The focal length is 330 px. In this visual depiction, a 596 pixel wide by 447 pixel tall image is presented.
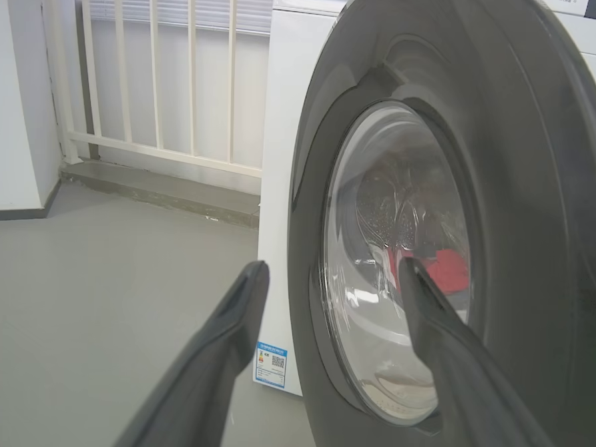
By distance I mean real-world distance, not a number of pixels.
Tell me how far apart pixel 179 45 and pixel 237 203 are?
71.0cm

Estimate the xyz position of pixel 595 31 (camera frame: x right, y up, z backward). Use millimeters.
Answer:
(348, 230, -329)

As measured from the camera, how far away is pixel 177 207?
164.9 centimetres

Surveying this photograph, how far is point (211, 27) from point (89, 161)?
105.5 centimetres

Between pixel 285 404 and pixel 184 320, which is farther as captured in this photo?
pixel 184 320

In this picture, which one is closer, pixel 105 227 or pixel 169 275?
pixel 169 275

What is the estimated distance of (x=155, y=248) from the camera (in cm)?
132.6

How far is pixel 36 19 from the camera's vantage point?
1442mm

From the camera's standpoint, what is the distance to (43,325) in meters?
0.899

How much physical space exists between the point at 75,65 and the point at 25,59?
0.303m

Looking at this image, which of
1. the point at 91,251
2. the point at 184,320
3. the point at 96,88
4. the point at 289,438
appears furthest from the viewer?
the point at 96,88

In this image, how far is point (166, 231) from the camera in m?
1.462

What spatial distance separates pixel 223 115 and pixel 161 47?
381 millimetres

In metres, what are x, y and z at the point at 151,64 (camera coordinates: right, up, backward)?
(-0.640, 0.701, -1.534)

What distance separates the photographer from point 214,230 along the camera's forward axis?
151.0 centimetres

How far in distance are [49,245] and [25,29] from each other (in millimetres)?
845

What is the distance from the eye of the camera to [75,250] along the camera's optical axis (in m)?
1.273

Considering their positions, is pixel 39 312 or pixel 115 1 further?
pixel 115 1

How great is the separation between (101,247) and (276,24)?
115.3cm

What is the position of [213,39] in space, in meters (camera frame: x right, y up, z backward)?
(-0.343, 0.760, -1.406)

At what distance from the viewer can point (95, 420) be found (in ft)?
2.136

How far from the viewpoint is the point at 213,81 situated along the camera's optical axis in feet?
4.849

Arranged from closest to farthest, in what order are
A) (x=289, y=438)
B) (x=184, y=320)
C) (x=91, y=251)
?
(x=289, y=438), (x=184, y=320), (x=91, y=251)
